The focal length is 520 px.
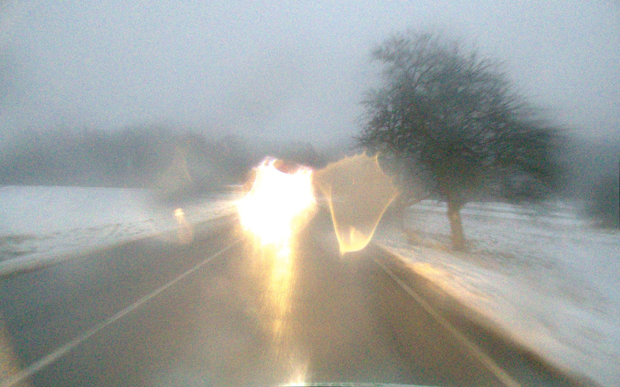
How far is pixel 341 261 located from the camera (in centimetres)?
1209

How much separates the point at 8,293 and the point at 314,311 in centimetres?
506

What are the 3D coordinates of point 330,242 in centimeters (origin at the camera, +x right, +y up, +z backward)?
(49, -159, -1683)

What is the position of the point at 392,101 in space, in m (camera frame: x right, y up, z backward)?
(3.19, 3.51, -21.48)

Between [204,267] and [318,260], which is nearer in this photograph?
[204,267]

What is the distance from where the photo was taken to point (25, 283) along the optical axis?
9.15m

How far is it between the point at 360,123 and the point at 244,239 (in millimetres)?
7154

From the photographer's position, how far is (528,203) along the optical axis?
851 inches

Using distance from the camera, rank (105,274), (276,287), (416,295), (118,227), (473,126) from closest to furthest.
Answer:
(416,295) < (276,287) < (105,274) < (473,126) < (118,227)

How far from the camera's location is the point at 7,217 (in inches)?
890

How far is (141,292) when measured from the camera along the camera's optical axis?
326 inches

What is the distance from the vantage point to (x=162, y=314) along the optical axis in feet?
21.9

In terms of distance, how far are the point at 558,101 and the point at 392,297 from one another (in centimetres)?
1342

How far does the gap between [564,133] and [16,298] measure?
14.9 metres

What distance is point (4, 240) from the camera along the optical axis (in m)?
16.6

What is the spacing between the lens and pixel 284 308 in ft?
22.9

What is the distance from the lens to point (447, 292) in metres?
8.19

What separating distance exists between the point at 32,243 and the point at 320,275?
40.9 feet

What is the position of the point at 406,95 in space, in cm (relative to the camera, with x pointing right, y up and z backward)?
(333, 330, -1894)

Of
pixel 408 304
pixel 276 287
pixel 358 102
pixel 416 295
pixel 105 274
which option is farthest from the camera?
pixel 358 102

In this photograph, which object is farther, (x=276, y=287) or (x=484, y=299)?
(x=276, y=287)

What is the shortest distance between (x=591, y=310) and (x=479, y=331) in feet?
9.93

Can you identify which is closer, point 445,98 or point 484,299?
point 484,299
